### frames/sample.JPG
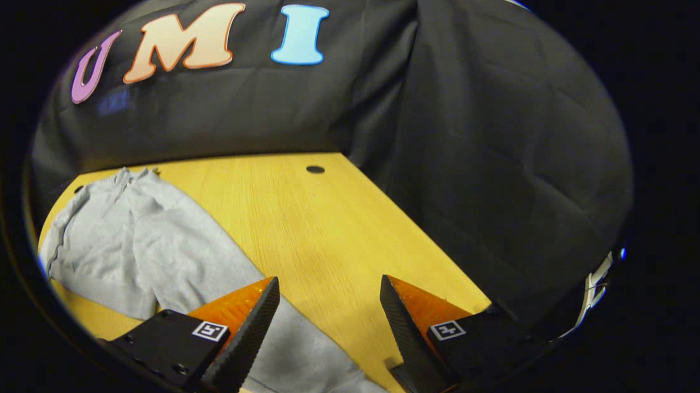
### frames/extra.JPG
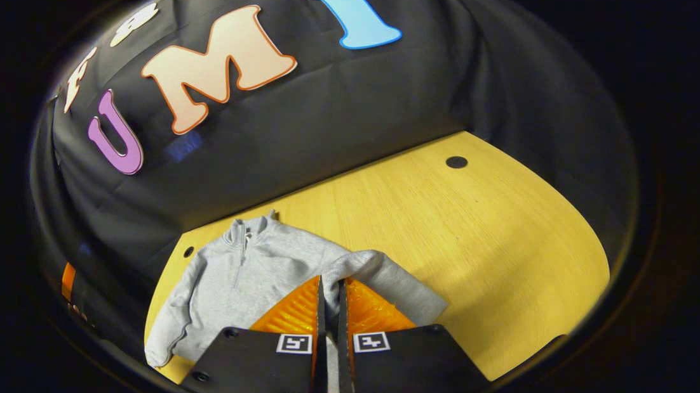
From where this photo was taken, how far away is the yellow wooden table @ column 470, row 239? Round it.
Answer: 12 inches
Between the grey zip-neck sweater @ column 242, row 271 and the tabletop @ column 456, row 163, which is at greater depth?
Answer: The tabletop
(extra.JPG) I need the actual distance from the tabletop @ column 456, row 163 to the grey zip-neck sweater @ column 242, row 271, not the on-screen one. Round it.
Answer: 23 inches
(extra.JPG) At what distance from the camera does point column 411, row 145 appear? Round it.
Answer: 22 inches
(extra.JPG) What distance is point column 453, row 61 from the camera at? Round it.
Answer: 16 inches
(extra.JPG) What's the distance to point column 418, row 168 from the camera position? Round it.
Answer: 20 inches
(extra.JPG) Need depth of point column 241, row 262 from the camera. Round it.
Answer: 16 inches
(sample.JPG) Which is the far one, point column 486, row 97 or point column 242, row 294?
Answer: Point column 486, row 97
